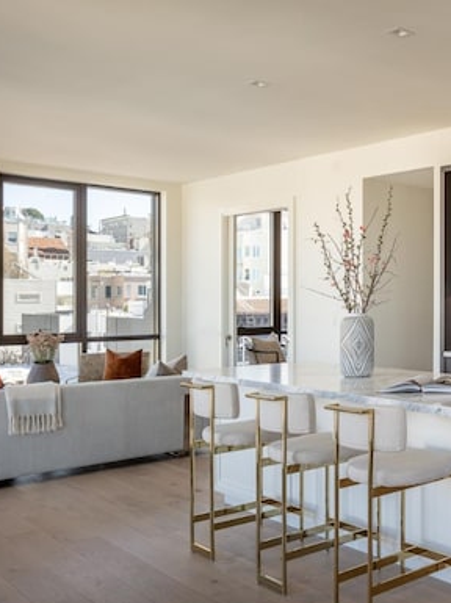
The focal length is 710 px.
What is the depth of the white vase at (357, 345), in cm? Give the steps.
Edges: (357, 314), (357, 378)
Physical size ≈ 35.5 cm
Size in pixels = 378 - 314 = 64 px
Distance from the camera = focal length × physical size / size in pixels = 710 × 35.5 / 64 = 393.8 cm
